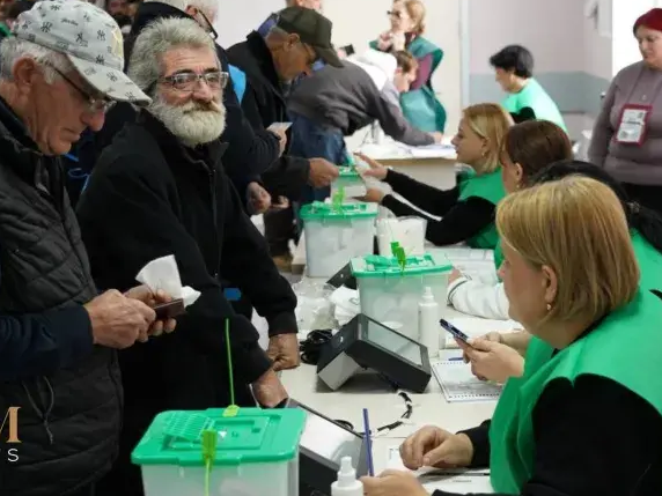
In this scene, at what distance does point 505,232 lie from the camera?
1473mm

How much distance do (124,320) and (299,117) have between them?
11.6 feet

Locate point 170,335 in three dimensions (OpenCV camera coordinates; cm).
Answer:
(-33, 18, 218)

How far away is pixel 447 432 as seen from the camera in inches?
76.0

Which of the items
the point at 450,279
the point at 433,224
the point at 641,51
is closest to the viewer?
the point at 450,279

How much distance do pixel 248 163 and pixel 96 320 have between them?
5.37 feet

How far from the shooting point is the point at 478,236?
403 centimetres

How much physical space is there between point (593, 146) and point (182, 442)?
13.7ft

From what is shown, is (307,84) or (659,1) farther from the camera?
(659,1)

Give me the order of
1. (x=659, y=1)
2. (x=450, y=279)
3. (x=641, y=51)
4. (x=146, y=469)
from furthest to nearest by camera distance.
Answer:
(x=659, y=1)
(x=641, y=51)
(x=450, y=279)
(x=146, y=469)

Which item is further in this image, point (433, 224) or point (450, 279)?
point (433, 224)

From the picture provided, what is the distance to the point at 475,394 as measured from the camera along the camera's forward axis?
2330 mm

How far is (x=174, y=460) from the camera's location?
4.49 ft

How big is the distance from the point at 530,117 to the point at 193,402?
3141mm

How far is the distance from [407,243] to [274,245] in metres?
2.46

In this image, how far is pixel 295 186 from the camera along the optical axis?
4.19 meters

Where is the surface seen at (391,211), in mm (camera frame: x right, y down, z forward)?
(256, -156, 4427)

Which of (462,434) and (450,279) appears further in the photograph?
(450,279)

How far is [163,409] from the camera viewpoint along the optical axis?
2.19 metres

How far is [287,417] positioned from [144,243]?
2.43 ft

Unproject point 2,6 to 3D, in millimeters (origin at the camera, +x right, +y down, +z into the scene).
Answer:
(-2040, -1504, 6549)

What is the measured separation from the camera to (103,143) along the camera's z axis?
3.39 m

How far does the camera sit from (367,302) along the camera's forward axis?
106 inches
